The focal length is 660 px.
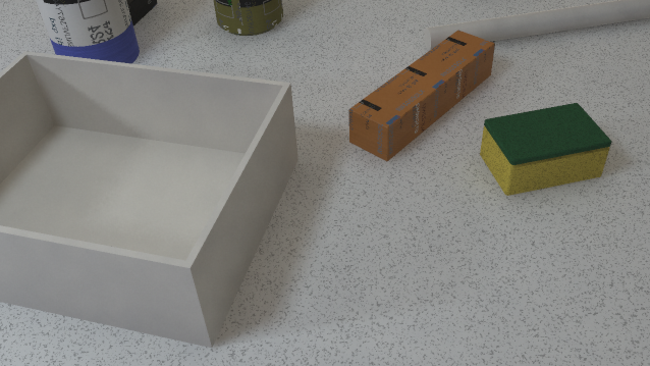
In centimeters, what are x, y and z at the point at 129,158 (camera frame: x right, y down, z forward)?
(-17.9, -2.3, 60.9)

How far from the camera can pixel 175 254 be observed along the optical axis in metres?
0.52

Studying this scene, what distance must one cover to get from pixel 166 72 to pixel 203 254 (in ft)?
0.69

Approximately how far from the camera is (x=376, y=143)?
58.8cm

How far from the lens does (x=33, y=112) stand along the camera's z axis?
0.62m

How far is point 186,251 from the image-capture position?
522 mm

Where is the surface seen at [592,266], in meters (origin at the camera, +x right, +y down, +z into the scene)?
(0.200, 0.062, 0.496)

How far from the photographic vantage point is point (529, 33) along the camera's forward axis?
72.6 cm

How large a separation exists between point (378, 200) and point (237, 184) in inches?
5.69

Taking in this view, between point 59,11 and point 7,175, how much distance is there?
178mm

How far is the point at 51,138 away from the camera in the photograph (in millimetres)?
637

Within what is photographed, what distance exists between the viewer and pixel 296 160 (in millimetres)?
597

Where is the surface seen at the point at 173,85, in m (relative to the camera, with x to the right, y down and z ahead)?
(-0.131, -0.085, 0.573)

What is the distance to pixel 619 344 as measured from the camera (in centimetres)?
44.7

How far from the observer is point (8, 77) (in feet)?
1.90

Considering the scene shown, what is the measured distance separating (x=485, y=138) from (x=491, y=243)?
0.10m
